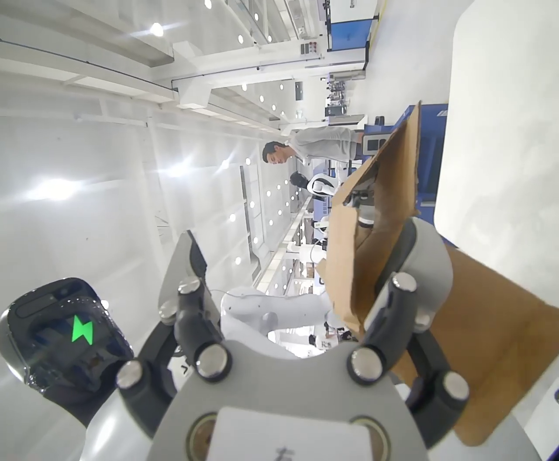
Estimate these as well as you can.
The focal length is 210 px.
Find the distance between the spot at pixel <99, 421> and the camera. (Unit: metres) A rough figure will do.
I'd estimate 0.25 metres.
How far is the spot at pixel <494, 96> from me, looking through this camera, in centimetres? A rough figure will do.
That's 42 centimetres.
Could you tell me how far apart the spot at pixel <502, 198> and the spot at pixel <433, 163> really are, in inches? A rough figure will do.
About 29 inches, straight-line.
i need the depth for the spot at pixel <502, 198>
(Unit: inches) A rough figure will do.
The depth is 16 inches.
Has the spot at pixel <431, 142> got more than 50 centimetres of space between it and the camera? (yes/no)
Yes.
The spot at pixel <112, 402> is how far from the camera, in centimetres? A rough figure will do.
Roughly 26 centimetres from the viewpoint.
